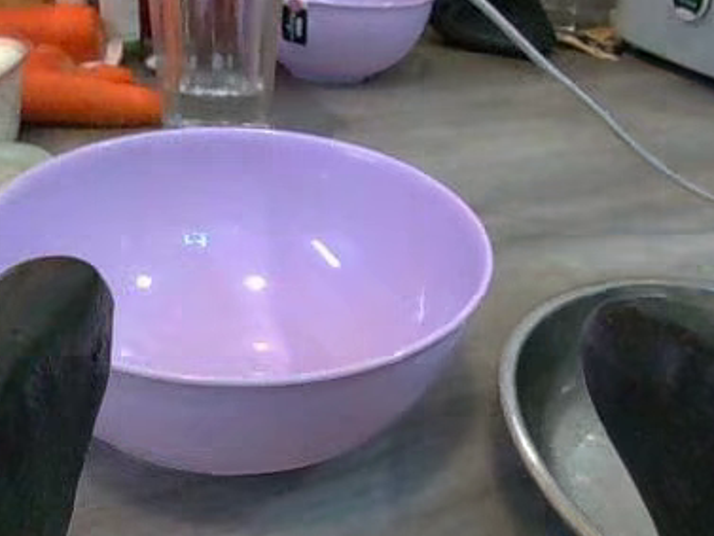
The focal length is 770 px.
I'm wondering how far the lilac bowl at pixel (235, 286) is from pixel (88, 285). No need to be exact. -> 17 cm
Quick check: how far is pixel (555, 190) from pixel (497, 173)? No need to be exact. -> 3 cm
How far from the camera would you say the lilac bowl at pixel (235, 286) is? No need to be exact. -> 26 cm
